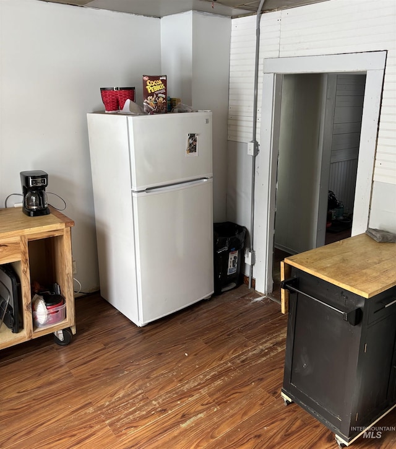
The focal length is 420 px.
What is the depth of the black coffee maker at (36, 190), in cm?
274.6
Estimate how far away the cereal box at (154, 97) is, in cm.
280.7
